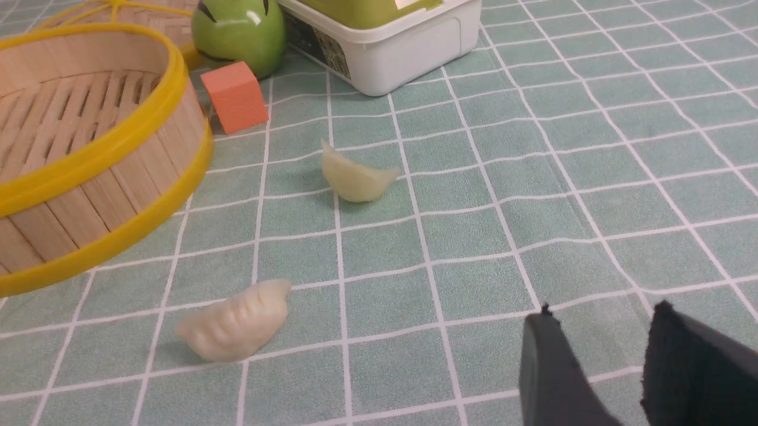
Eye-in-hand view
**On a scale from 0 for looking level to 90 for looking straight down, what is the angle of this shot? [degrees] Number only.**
42

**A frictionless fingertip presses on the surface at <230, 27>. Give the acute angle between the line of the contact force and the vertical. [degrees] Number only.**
50

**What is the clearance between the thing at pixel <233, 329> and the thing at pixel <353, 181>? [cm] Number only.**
6.9

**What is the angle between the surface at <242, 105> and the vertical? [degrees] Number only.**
3

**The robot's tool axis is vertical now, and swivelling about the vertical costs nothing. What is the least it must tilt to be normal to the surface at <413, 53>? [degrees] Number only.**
83

